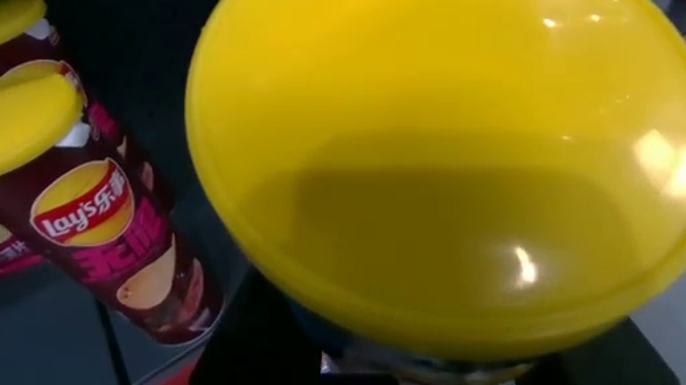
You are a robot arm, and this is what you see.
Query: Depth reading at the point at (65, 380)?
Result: Estimated at 34.3 cm.
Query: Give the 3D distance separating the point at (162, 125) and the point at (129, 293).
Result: Looks like 29.8 cm.
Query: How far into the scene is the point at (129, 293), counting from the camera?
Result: Somewhere near 27.1 cm.
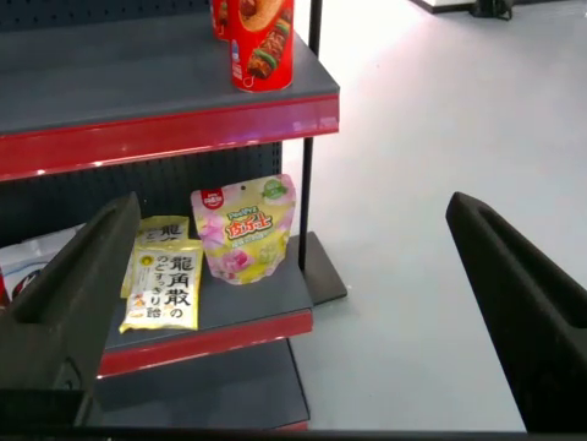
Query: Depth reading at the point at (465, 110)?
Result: Estimated at 225.3 cm.
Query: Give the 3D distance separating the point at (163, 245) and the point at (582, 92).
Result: Looks like 272.7 cm.
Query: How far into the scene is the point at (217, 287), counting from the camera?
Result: Somewhere near 74.8 cm.
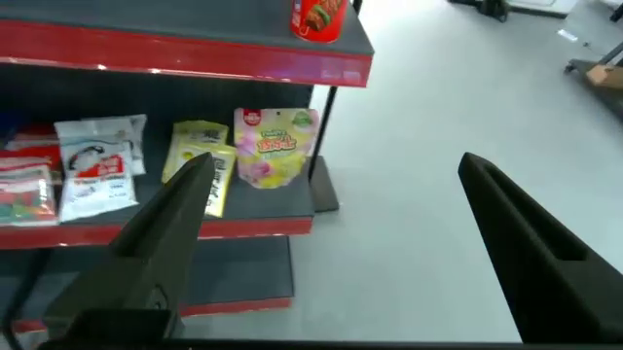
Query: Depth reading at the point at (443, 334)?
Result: Estimated at 118.9 cm.
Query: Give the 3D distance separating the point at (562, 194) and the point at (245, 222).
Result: Looks like 195.5 cm.
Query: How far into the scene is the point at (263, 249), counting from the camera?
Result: Somewhere near 110.4 cm.
